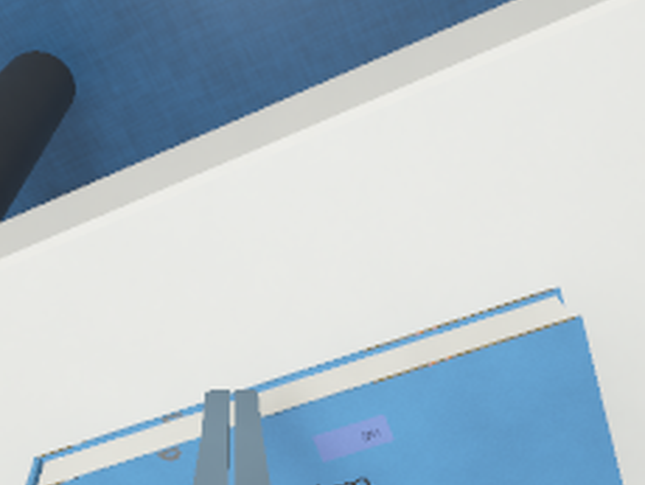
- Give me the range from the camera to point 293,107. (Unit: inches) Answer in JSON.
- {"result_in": 7.4}
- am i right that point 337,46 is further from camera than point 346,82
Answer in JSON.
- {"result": true}
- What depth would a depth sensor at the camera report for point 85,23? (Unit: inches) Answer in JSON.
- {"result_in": 32.6}
